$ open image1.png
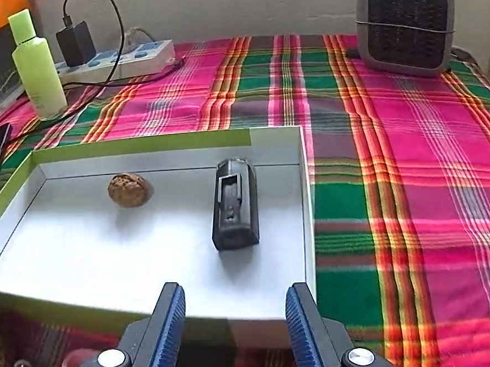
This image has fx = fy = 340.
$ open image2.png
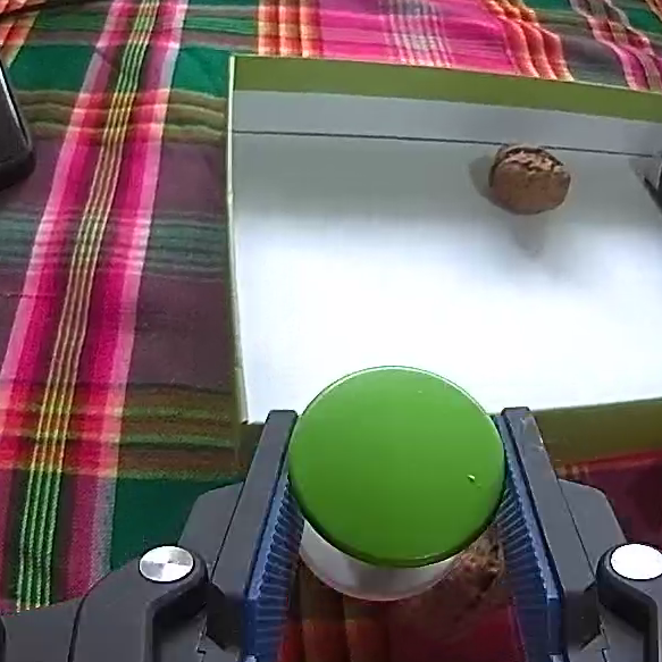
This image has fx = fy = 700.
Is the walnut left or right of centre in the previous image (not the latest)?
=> Left
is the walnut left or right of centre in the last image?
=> Right
